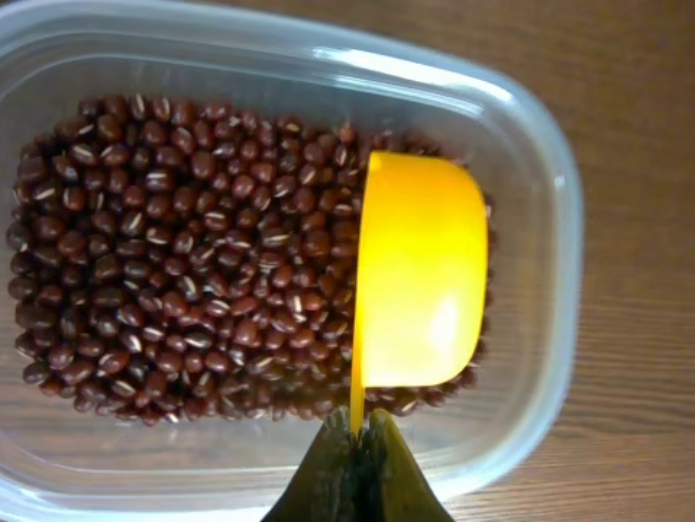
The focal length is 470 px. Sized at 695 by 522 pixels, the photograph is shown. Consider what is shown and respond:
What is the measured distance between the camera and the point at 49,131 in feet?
0.38

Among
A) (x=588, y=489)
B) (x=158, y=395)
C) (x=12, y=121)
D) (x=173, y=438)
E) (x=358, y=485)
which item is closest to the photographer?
(x=358, y=485)

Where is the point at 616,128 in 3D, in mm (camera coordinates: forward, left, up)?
(226, -133, 65)

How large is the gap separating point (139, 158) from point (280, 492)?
0.14 metres

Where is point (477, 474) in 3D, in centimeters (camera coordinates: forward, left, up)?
(20.2, -5.7, -9.3)

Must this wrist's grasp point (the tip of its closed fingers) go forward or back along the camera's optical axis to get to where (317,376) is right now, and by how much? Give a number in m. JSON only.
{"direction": "forward", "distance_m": 0.049}

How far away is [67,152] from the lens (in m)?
0.12

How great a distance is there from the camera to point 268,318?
13.9cm

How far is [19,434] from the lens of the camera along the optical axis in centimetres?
16.3

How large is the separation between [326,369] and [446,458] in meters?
0.09

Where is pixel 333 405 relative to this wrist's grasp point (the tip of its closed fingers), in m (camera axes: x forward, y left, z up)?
(0.051, 0.008, -0.010)

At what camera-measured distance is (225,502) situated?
0.590 ft

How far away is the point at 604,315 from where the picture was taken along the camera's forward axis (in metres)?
0.23

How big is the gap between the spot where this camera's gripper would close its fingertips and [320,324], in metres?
0.05

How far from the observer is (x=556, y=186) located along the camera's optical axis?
12.8cm

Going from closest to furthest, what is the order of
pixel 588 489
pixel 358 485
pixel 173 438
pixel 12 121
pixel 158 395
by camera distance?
pixel 358 485 < pixel 12 121 < pixel 158 395 < pixel 173 438 < pixel 588 489

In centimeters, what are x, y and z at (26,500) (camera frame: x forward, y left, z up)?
(9.9, 6.6, -5.0)

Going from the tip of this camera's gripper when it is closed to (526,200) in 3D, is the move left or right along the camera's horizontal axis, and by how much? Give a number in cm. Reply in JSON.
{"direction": "right", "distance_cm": 5.0}

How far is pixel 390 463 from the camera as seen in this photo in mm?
69

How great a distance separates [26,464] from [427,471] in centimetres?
14.9

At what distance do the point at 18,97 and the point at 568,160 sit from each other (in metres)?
0.13

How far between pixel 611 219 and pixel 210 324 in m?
0.20

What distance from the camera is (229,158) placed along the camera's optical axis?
13.5 cm

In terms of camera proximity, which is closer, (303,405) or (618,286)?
(303,405)

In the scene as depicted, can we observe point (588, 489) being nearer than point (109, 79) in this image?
No

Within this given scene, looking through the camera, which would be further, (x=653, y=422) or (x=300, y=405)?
(x=653, y=422)

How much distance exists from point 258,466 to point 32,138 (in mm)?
136
